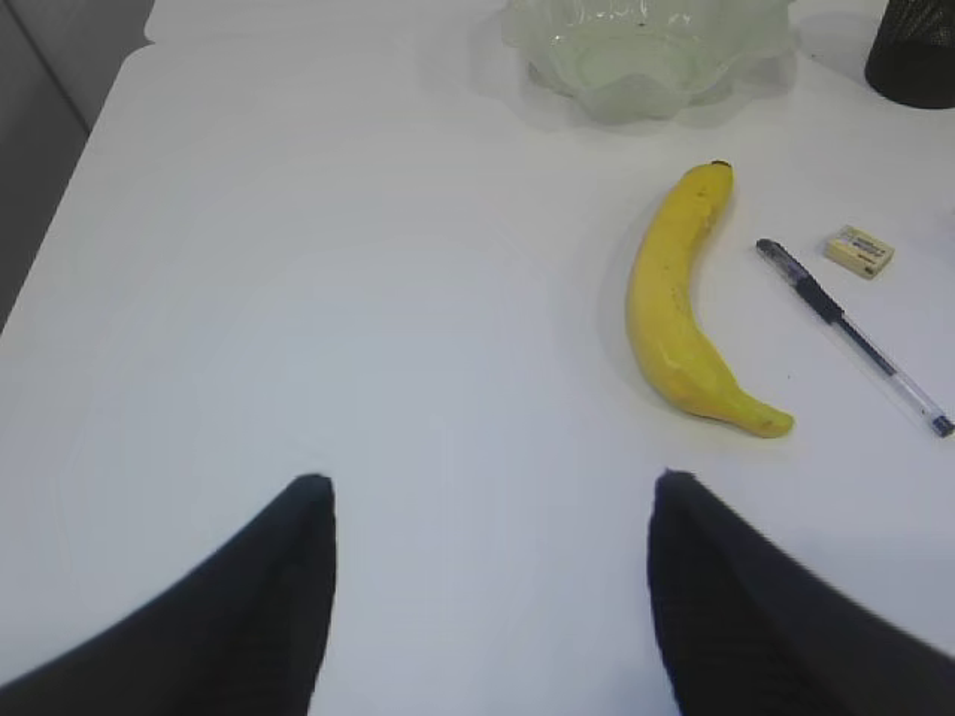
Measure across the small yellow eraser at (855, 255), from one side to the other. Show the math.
Physical size ≈ 2.5 cm
Opposite edges: (848, 269), (868, 233)
Size in pixels = √((868 - 848)² + (269 - 233)²) = 41 px
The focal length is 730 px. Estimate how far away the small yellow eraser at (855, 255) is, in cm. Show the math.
Distance from the camera = focal length × physical size / size in pixels = 730 × 2.5 / 41 = 44.5 cm
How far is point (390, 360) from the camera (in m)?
0.426
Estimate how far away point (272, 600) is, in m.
0.090
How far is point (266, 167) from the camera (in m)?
0.544
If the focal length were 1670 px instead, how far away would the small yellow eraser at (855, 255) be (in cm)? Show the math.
Distance from the camera = focal length × physical size / size in pixels = 1670 × 2.5 / 41 = 101.8 cm
